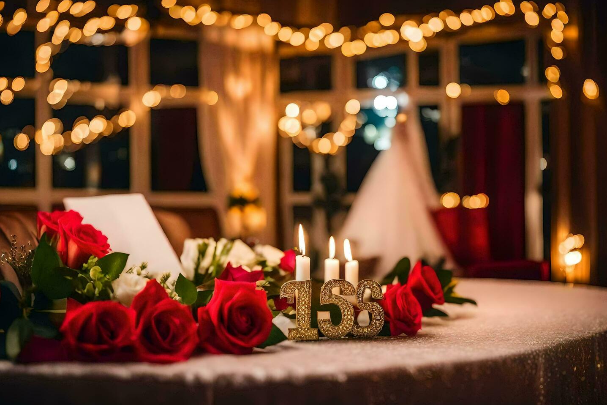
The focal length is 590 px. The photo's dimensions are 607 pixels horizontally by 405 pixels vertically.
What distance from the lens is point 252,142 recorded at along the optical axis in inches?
218

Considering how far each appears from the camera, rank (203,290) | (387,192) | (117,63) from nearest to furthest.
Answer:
(203,290)
(387,192)
(117,63)

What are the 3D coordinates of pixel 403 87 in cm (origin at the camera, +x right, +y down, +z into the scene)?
(96, -110, 564)

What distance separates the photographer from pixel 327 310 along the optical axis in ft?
3.33

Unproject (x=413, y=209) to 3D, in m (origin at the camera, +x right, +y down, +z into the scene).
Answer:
(0.76, 0.05, 4.06)

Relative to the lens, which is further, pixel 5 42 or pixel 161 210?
pixel 5 42

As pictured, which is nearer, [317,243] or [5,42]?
[5,42]

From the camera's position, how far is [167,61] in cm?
547

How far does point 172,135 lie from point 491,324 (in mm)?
4726

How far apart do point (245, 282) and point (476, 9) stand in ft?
14.2

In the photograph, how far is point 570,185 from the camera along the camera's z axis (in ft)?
14.5

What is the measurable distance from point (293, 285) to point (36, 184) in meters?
4.39

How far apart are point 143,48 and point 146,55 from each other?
6 cm

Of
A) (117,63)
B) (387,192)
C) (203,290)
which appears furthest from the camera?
(117,63)

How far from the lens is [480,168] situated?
5.26 metres

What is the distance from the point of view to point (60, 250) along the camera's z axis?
94 centimetres

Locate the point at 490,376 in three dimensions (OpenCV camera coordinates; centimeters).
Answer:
(26, 24, 82)

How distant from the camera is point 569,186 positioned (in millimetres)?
4416

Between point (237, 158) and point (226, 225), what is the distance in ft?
2.03

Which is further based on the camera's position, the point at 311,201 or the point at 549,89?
the point at 311,201

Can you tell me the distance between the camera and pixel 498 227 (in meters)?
5.17

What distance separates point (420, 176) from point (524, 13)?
1560 millimetres

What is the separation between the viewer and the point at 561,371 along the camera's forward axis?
913 mm
